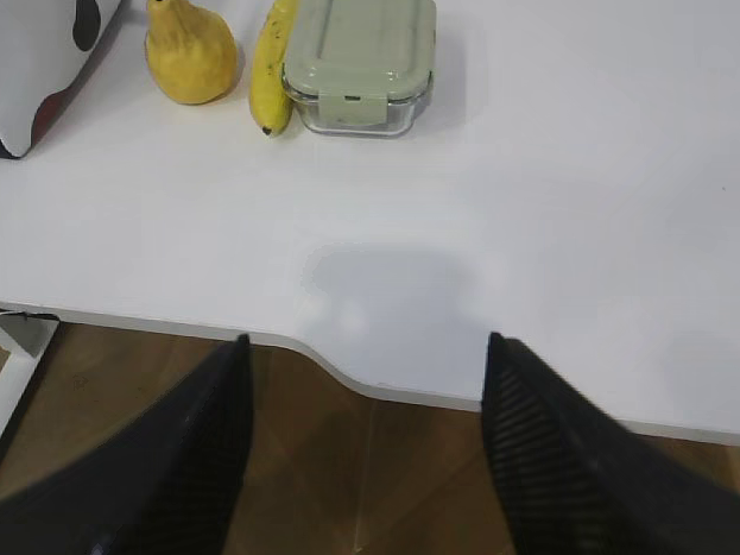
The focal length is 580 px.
I'd like to know the distance between pixel (175,144) and pixel (352,338).
(1) 21.2 cm (2) 34.3 cm (3) 55.6 cm (4) 90.1 cm
-> 1
Which is nearer in depth, pixel (245,382) or pixel (74,174)?
(1) pixel (245,382) (2) pixel (74,174)
-> 1
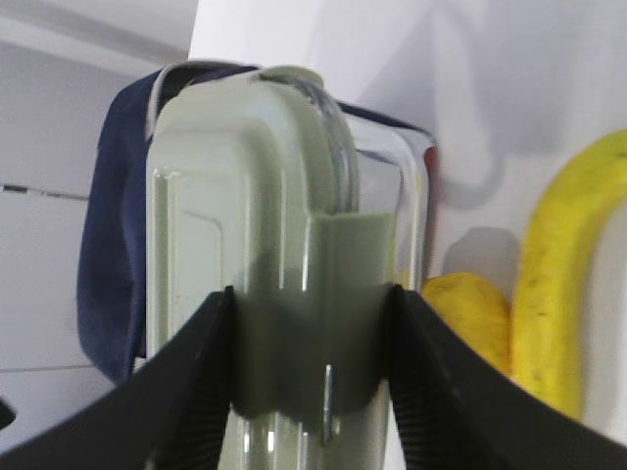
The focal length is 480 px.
I'd like to know the distance between pixel (265,134) and pixel (160,292).
(1) 14.1 cm (2) 6.7 cm
-> 2
Which is nearer in depth, pixel (550,307) or pixel (265,134)?
(1) pixel (265,134) (2) pixel (550,307)
-> 1
